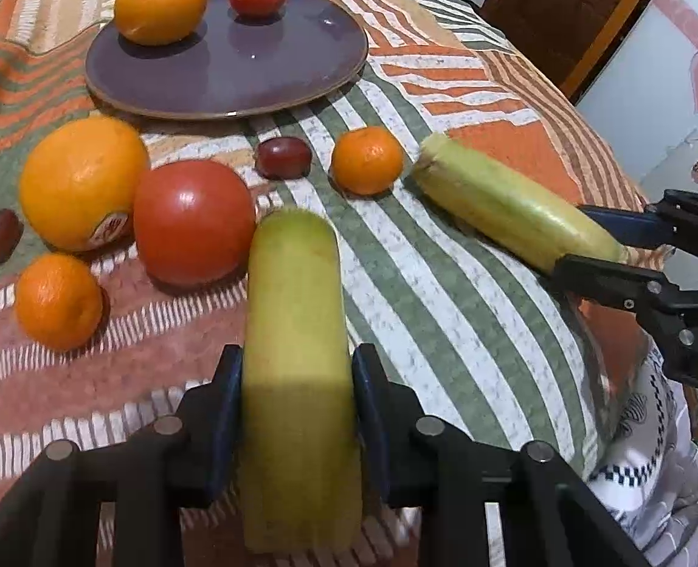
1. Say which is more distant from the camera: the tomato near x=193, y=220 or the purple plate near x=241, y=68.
The purple plate
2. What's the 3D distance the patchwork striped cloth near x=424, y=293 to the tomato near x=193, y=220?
0.092 m
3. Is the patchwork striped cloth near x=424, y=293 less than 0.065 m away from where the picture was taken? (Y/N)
N
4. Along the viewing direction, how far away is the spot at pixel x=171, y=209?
0.110 m
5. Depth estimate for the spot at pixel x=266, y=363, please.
0.098 m
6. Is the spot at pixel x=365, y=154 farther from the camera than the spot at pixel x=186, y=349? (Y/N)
Y
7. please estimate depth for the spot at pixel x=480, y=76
0.262 m
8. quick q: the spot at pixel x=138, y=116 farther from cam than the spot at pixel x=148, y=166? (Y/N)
Y
